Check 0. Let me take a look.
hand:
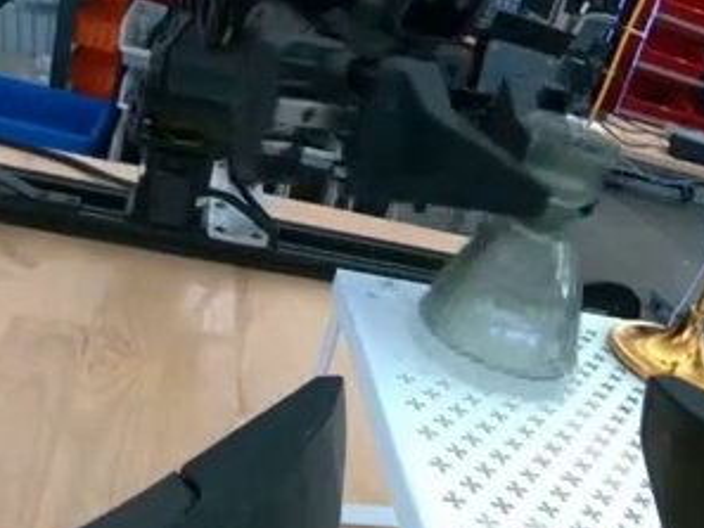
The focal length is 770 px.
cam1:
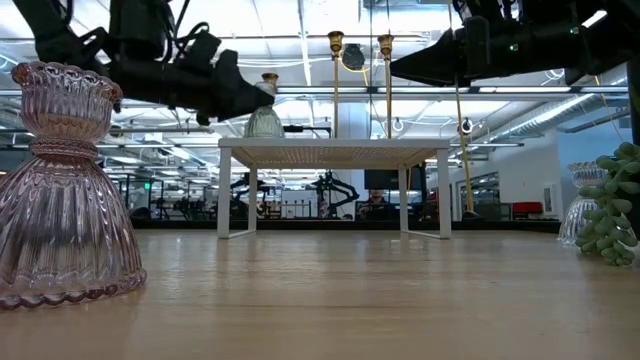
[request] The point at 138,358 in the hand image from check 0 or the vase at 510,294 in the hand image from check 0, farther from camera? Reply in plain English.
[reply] The point at 138,358 in the hand image from check 0, by depth.
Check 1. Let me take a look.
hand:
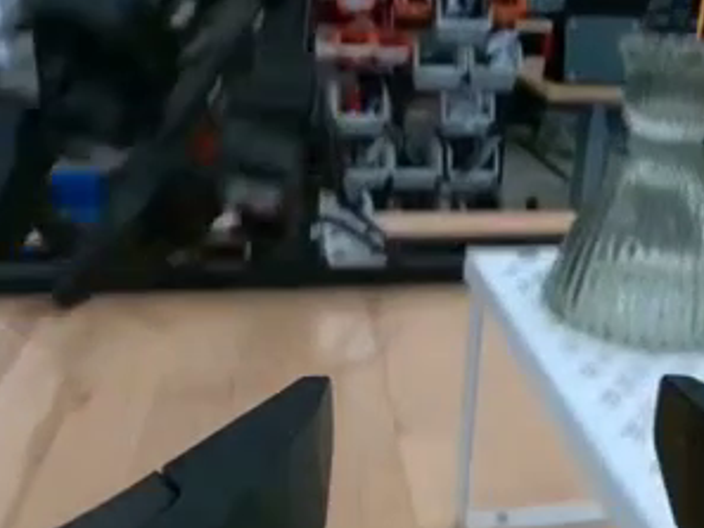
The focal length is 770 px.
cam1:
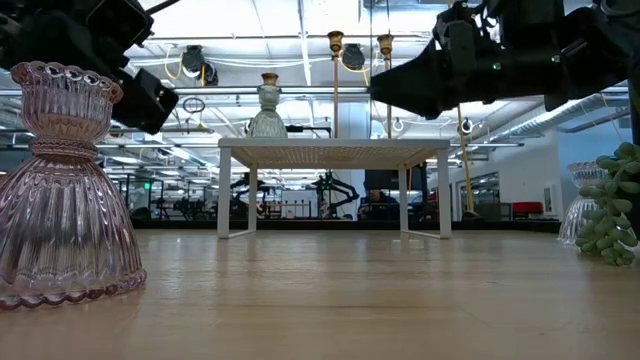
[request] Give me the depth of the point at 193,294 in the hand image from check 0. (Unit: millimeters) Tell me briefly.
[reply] 593 mm or so.
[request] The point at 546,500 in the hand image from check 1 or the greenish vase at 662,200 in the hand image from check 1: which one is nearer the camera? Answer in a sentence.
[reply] That's the greenish vase at 662,200 in the hand image from check 1.
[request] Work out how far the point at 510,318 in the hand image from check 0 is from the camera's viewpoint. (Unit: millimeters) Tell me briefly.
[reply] 300 mm from the camera.
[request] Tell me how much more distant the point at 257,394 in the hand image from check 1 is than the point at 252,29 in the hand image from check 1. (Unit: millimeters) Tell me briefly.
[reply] Something like 103 mm.
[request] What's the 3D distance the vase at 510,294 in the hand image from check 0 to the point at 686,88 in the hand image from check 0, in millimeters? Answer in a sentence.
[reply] That's roughly 4692 mm.
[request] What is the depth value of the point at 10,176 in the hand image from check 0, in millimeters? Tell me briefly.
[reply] 631 mm.
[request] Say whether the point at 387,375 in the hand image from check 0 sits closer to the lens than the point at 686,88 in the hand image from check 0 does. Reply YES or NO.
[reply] YES
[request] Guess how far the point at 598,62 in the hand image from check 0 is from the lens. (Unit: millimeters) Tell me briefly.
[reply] Somewhere near 2806 mm.
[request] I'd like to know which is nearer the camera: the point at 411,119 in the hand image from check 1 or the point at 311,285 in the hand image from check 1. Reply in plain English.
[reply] Should be the point at 311,285 in the hand image from check 1.
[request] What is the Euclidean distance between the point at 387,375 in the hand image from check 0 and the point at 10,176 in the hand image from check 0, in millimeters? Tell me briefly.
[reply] roughly 461 mm
